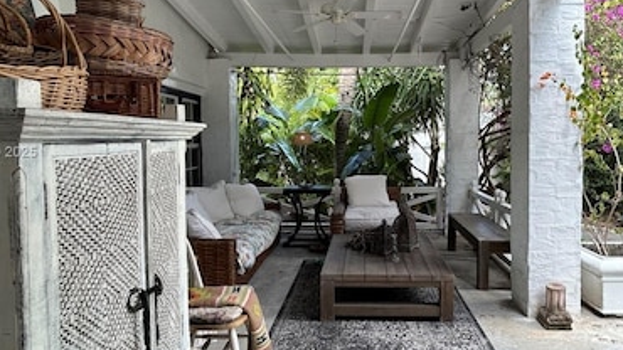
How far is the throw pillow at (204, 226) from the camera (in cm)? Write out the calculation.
Edge pixels: (187, 233), (220, 233)
Actual size ≈ 26.7 cm
Size in pixels = 220 − 187 = 33 px
Focal length ≈ 460 px
Depth = focal length × actual size ÷ size in pixels = 460 × 26.7 ÷ 33 = 372.2 cm
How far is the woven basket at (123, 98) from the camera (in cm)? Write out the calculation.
Edge pixels: (87, 92), (160, 97)
Actual size ≈ 24.2 cm
Size in pixels = √((160 − 87)² + (97 − 92)²) = 73 px
Depth = focal length × actual size ÷ size in pixels = 460 × 24.2 ÷ 73 = 152.5 cm
